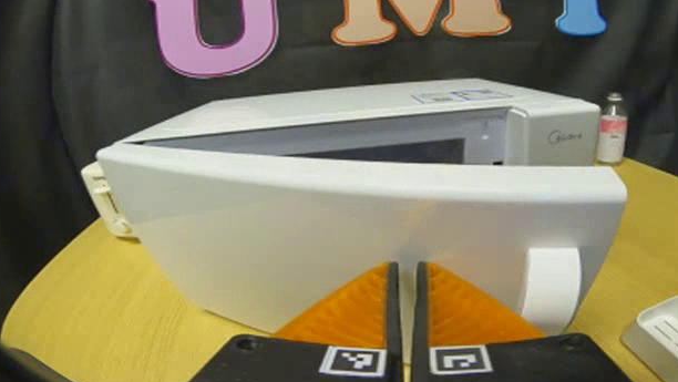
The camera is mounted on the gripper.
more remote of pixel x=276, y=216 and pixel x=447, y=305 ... pixel x=276, y=216
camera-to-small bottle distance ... 51.6 centimeters
